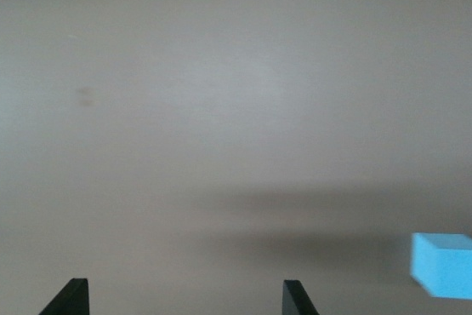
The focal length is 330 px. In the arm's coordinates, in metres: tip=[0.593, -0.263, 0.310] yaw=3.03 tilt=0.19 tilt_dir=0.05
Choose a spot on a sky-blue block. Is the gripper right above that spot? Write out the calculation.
Sky-blue block: pixel (444, 259)
Going straight down, the gripper lands at: (242, 177)
Error right in the image ≈ 0.243 m
Error up in the image ≈ -0.085 m
Image right, in the arm's axes = (cos(yaw), sin(yaw)) = (cos(3.03), sin(3.03)) = (-0.994, 0.111)
Image up, in the arm's axes = (-sin(yaw), cos(yaw)) = (-0.111, -0.994)
Move = error right × image right + error up × image up = 0.243 × (-0.994, 0.111) + (-0.085) × (-0.111, -0.994) = (-0.232, 0.111) m
Goal = tip + move = (0.593, -0.263) + (-0.232, 0.111) = (0.361, -0.152) m
Length of the move = √((-0.232)² + 0.111²) = 0.257 m
Lined up (within 0.02 m)? 0.257 ≥ 0.02, so no
